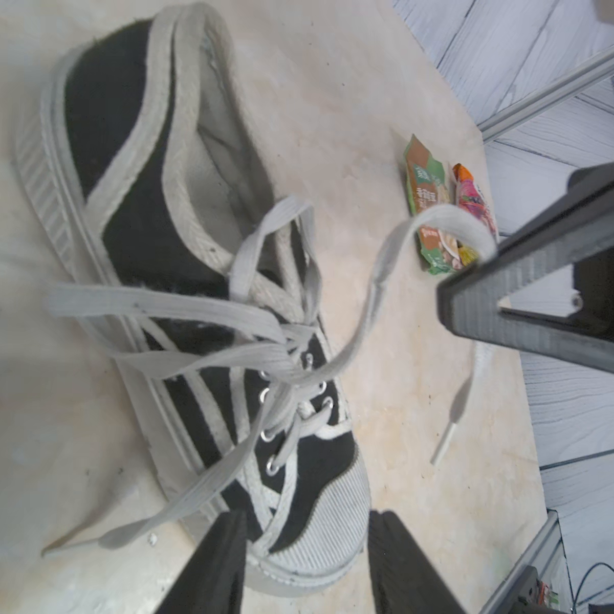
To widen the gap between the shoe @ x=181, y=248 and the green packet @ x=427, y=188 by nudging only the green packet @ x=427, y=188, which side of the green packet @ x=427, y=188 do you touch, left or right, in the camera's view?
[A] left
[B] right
[A] left
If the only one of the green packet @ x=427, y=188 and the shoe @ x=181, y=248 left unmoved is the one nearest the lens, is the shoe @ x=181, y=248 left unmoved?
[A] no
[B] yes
[B] yes
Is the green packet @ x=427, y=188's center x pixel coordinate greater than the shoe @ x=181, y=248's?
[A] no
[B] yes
[B] yes
